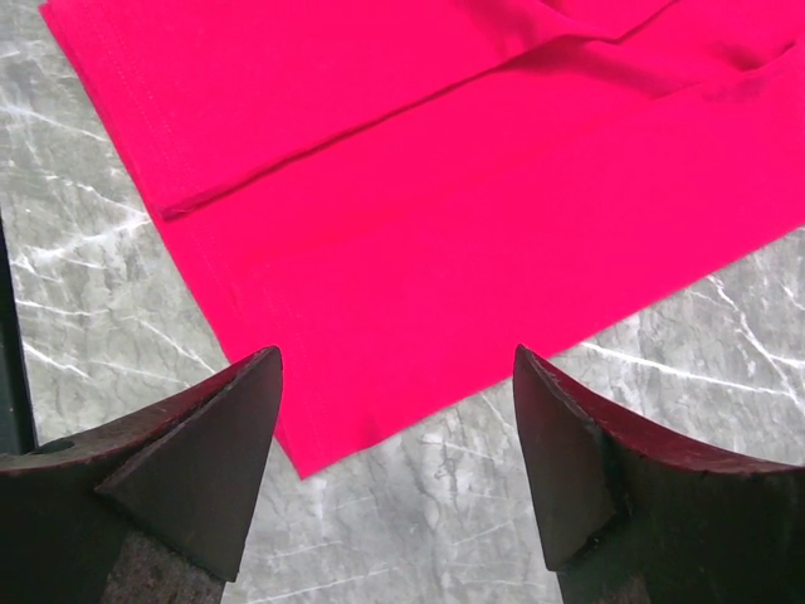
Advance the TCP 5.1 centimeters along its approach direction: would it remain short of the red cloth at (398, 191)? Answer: Yes.
